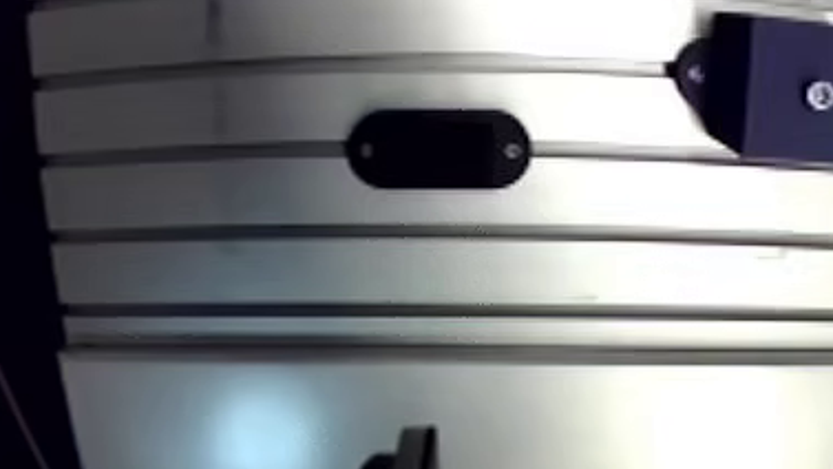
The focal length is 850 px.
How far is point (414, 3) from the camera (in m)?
0.445
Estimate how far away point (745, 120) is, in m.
0.407
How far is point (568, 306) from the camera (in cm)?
52.3
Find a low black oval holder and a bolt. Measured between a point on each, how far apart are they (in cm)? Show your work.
Low black oval holder: pixel (416, 149), depth ≈ 45.9 cm
Bolt: pixel (818, 91), depth ≈ 39.9 cm
Offset across the image ≈ 21.0 cm
Depth offset = 45.9 - 39.9 = 6.0 cm
Straight-line distance = √(offset across the image² + depth offset²) = √(21.0² + 6.0²) = 21.8 cm
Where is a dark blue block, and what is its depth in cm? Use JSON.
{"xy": [772, 58], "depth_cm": 39.5}
